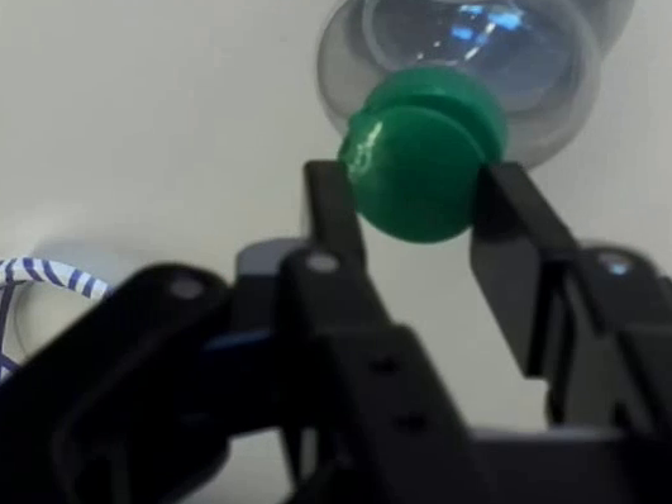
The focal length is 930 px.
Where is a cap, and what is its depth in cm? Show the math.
Position in the image: (422, 139)
Opposite edges: (382, 229), (457, 71)
Span in the image = sqrt((457 - 382)^2 + (229 - 71)^2) = 175 px
Physical span ≈ 3.5 cm
Distance from the camera = focal length * physical span / span in the image = 930 * 3.5 / 175 = 18.6 cm
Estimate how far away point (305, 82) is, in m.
0.440
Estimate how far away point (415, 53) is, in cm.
20.7
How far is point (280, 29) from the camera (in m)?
0.432
